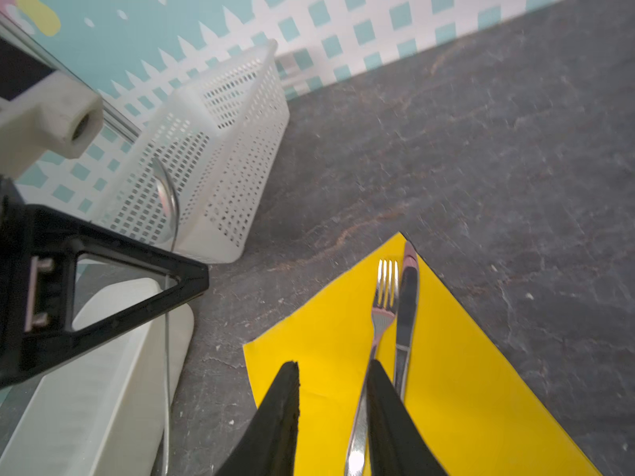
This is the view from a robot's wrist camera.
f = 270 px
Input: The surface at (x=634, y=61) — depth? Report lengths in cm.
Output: Around 23.3 centimeters
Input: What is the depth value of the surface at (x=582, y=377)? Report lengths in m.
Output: Around 0.163 meters
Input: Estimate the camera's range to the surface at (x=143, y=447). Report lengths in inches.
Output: Around 10.7 inches
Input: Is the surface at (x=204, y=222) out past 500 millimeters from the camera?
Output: Nope
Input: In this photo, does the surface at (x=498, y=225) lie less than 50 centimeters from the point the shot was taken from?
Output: Yep
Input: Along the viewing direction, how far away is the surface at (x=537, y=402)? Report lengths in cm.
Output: Around 16.7 centimeters
